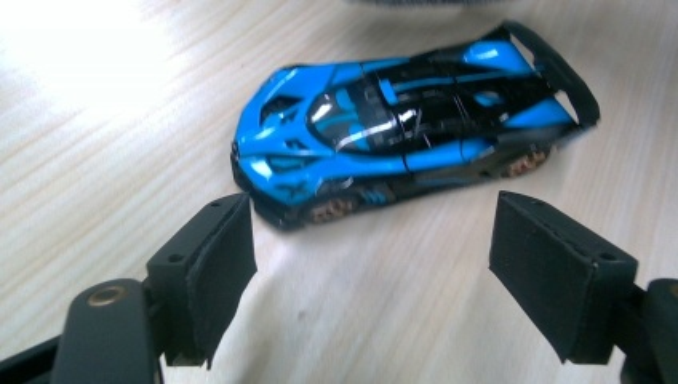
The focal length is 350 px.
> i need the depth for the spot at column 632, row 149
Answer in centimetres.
17.7 centimetres
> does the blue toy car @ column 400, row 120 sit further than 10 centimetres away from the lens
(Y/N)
Y
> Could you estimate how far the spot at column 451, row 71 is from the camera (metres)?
0.146 metres
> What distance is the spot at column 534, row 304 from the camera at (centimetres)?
7.5 centimetres
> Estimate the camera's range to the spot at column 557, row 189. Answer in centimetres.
16.0 centimetres
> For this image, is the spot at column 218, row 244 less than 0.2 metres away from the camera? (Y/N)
Y
